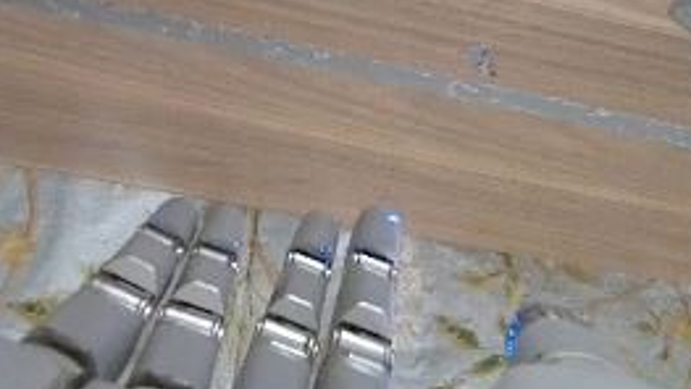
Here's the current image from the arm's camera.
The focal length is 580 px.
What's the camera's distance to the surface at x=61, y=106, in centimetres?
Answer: It's roughly 39.1 cm from the lens.
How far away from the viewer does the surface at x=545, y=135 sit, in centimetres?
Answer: The surface at x=545, y=135 sits about 37.9 cm away.
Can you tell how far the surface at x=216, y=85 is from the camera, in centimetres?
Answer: Roughly 35.2 cm.
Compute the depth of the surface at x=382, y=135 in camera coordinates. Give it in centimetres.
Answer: Depth: 39.5 cm.
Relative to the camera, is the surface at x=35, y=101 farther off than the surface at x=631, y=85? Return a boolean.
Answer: True
